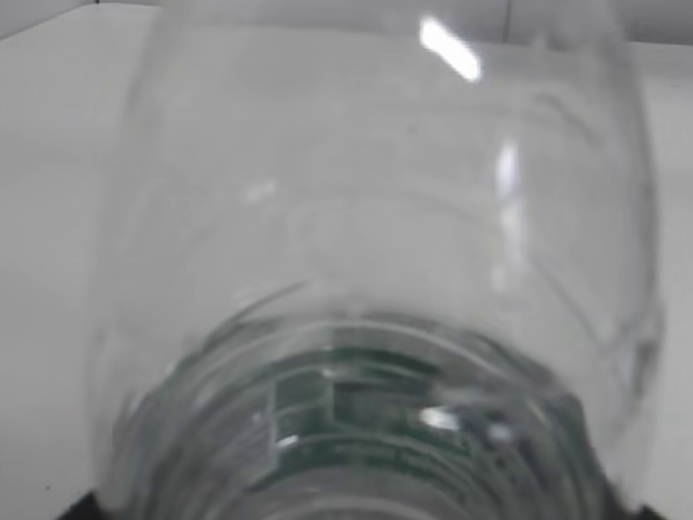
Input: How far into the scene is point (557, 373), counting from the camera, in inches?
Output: About 8.7 in
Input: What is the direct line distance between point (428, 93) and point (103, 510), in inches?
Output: About 14.4 in
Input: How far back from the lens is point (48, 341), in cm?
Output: About 21.7 cm
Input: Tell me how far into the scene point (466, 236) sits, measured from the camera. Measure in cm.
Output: About 28.6 cm
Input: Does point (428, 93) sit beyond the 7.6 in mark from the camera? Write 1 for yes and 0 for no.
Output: 1
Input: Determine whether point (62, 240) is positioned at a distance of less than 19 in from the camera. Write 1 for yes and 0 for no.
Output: 1
